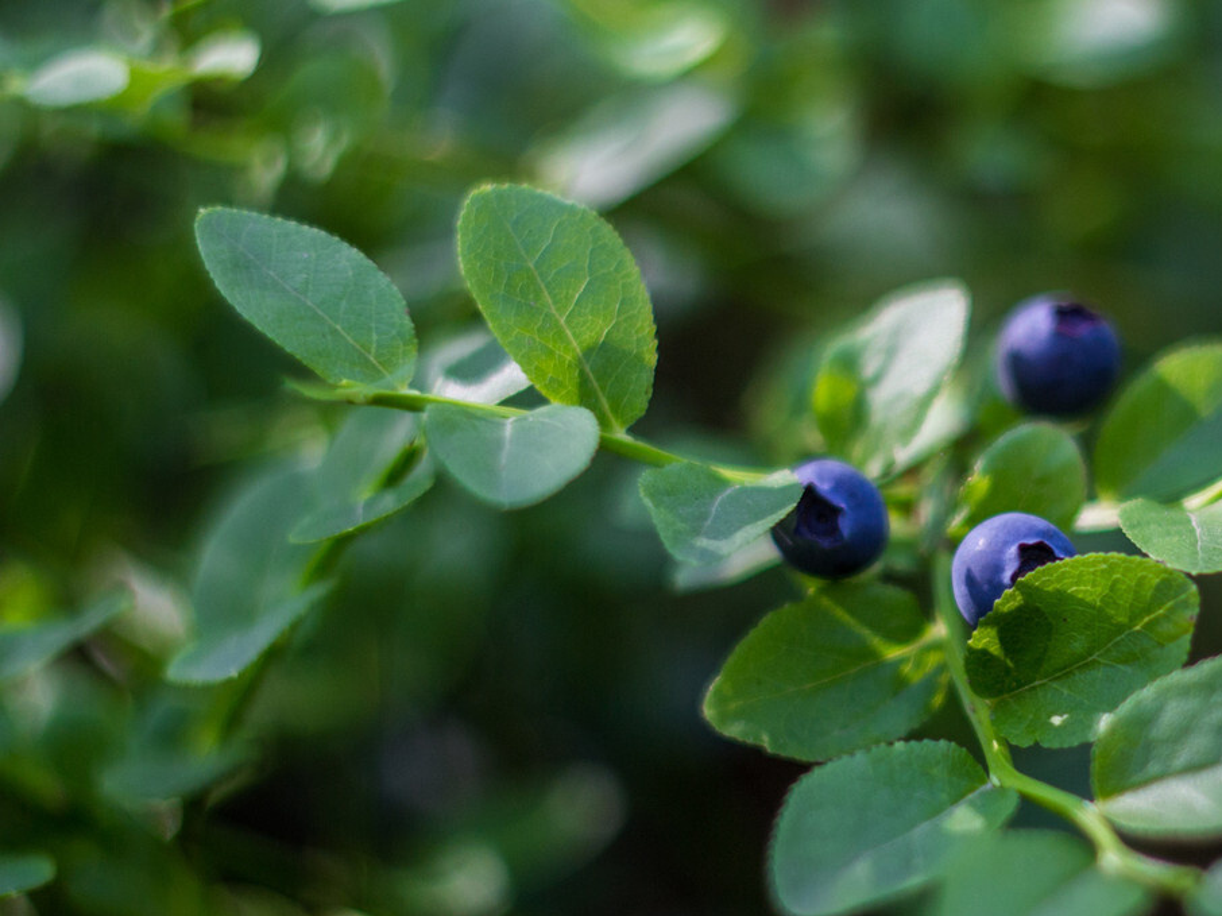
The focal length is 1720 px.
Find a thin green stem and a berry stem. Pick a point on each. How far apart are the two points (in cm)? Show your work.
Thin green stem: pixel (509, 412), depth ≈ 10.3 cm
Berry stem: pixel (1041, 789), depth ≈ 9.8 cm
Difference across the image ≈ 3.8 cm
Depth difference = 10.3 - 9.8 = 0.5 cm
Distance = √(difference across the image² + depth difference²) = √(3.8² + 0.5²) = 3.8 cm
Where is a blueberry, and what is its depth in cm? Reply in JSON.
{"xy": [1002, 559], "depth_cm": 10.4}
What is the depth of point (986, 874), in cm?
8.9
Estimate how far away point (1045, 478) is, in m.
0.11
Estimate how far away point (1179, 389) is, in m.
0.12
